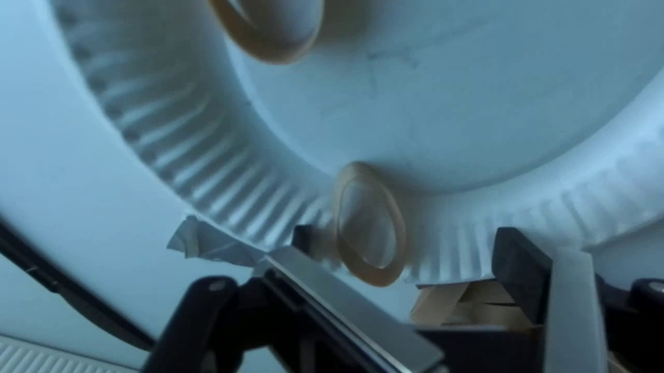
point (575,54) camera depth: 12.0 centimetres.
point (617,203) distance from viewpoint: 13.9 centimetres.
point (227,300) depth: 9.7 centimetres.
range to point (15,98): 14.7 centimetres.
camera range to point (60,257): 20.5 centimetres.
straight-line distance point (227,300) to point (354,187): 7.0 centimetres.
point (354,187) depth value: 15.0 centimetres.
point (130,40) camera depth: 11.7 centimetres.
